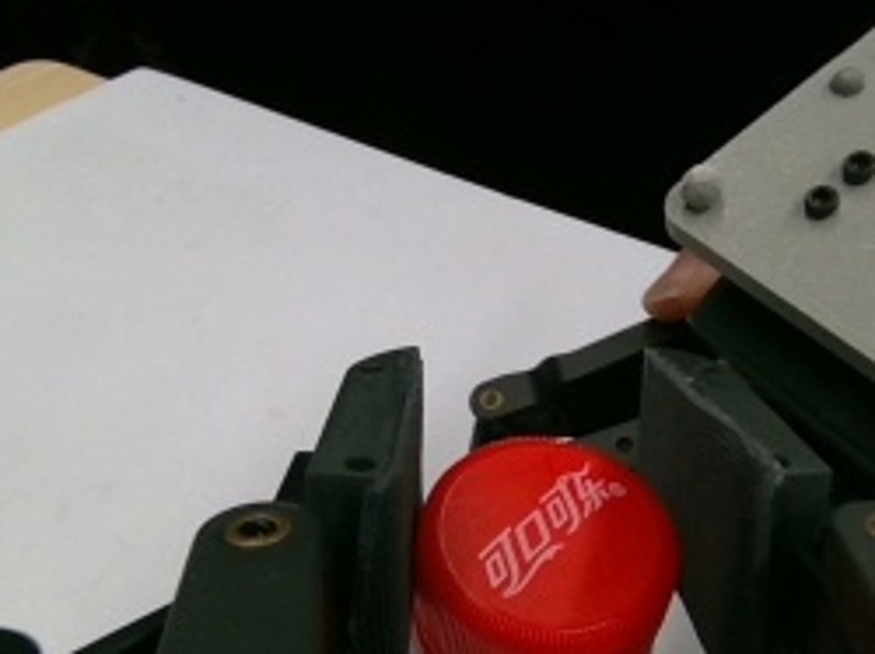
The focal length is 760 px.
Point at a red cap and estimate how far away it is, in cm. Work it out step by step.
Location: (544, 571)
Endpoints: (418, 587), (673, 587)
Apparent size = 673 - 418 = 255 px
Real size ≈ 3.1 cm
Distance from the camera = focal length * real size / apparent size = 760 * 3.1 / 255 = 9.2 cm
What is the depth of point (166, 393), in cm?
35.4
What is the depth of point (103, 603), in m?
0.283
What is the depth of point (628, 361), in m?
0.175
